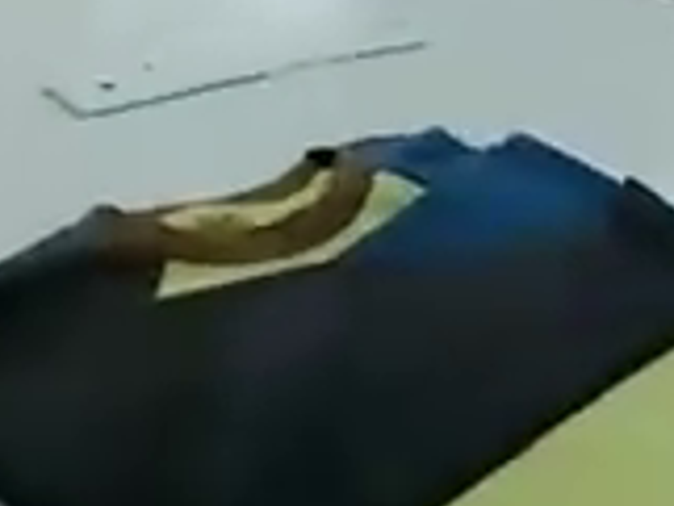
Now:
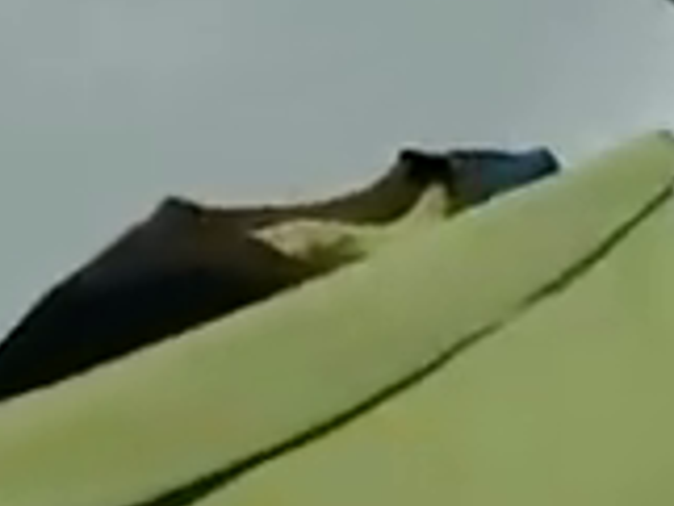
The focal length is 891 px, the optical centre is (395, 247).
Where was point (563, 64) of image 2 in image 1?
[592, 96]
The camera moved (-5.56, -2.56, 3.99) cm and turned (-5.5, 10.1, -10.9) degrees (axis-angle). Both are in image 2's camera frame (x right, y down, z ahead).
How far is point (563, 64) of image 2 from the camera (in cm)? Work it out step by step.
In image 1: (592, 96)
Lens distortion: small
Corrected for the turn = (592, 96) rotated by (5.5, -10.1, 10.9) degrees = (468, 37)
Disparity in x = 468 - 563 = -95 px
Pixels from centre = 468 - 395 = 73 px
Depth = (focal length × move right - pixels from centre × move ahead) / disparity = (891 × (-5.56) - 73 × 3.99) / (-95) = (-4953.96 - 291.27) / (-95) = -5245.23 / (-95) = 55.2 cm
